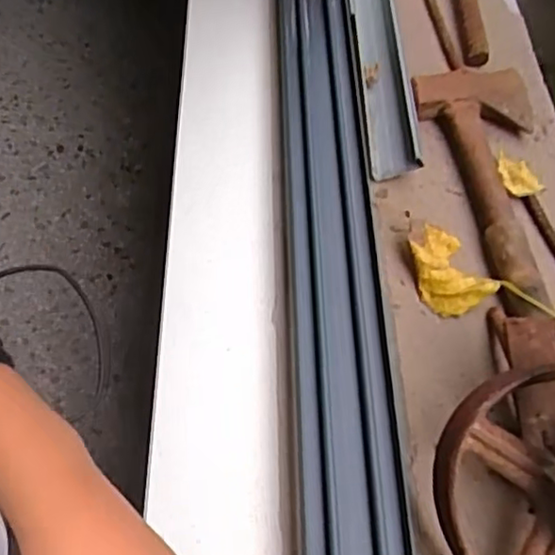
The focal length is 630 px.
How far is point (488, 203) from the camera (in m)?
0.59
